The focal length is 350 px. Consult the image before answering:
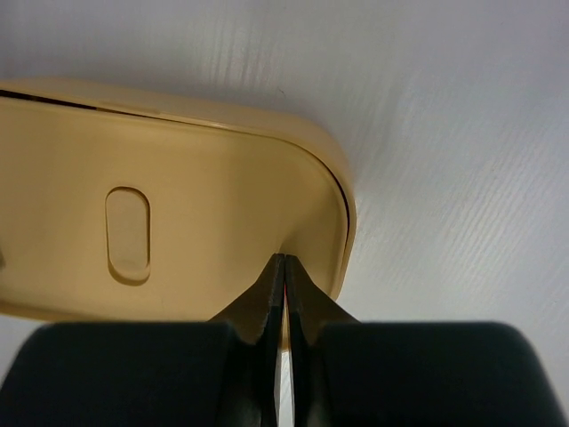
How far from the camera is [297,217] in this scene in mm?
139

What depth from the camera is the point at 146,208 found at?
14.6 cm

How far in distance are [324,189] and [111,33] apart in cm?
12.6

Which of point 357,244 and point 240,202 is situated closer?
point 240,202

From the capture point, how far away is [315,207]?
0.447 ft

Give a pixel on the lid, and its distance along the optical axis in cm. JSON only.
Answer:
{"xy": [204, 169], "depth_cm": 13.7}

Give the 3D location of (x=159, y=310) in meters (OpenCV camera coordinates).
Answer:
(-0.061, 0.044, 0.164)

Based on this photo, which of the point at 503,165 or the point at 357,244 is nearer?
the point at 503,165

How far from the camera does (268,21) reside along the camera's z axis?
149mm

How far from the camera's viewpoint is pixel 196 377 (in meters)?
0.031

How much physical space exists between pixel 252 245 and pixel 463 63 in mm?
117

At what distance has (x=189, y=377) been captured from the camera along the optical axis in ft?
0.102

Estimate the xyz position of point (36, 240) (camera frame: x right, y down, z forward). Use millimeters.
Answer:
(-115, 11, 157)

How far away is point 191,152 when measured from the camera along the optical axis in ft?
0.443

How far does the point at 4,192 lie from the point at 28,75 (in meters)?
0.069

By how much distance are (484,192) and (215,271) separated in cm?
13.3

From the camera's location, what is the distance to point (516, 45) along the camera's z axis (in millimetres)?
139

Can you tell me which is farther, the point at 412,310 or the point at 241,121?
the point at 412,310
